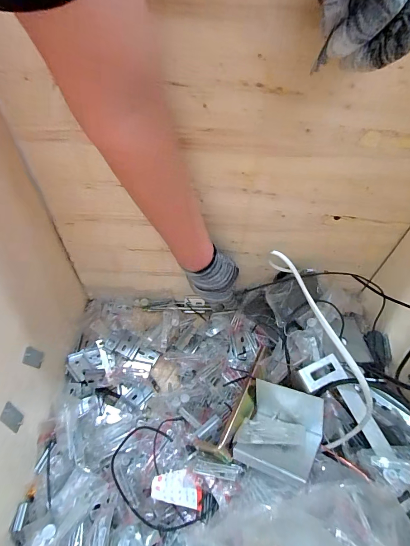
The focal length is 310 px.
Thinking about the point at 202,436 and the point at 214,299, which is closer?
the point at 202,436

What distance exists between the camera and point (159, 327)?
22.41 inches

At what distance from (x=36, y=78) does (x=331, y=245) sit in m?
0.426

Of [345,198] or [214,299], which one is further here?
[214,299]

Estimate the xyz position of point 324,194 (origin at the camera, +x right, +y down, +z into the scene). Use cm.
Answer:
(16.1, -10.6, 41.2)

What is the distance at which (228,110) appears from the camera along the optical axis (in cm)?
33.3

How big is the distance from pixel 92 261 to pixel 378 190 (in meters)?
0.441

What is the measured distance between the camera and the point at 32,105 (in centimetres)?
32.4

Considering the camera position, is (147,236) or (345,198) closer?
(345,198)

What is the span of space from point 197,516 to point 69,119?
495 mm

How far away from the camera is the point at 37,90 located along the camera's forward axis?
12.40 inches

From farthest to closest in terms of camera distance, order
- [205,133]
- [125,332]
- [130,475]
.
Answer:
[125,332], [130,475], [205,133]

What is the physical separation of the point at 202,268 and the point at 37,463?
1.160 feet

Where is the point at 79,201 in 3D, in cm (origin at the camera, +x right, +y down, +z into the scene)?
(-17.2, -9.8, 42.1)

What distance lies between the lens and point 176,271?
1.689 ft

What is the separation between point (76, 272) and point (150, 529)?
0.389 m

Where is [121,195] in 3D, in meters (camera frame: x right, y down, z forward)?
(-0.114, -0.106, 0.417)

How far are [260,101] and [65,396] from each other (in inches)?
19.89

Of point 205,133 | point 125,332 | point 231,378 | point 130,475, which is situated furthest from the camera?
point 125,332

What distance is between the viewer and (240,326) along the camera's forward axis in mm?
552

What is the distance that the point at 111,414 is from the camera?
0.480 meters

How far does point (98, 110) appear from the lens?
0.252 m

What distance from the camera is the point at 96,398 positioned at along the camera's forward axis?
1.616ft
